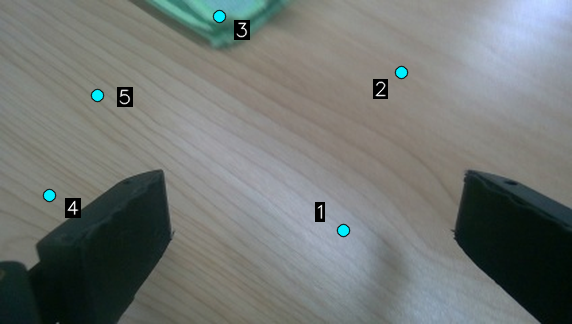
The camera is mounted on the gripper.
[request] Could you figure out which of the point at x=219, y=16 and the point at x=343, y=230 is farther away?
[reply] the point at x=219, y=16
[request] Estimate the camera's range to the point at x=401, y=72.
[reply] 0.165 meters
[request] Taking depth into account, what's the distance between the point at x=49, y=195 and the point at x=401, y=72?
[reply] 0.185 meters
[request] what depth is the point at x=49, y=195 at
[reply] 0.127 meters
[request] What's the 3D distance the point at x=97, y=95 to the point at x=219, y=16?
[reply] 0.079 meters
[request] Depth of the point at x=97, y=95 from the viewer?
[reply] 0.151 meters
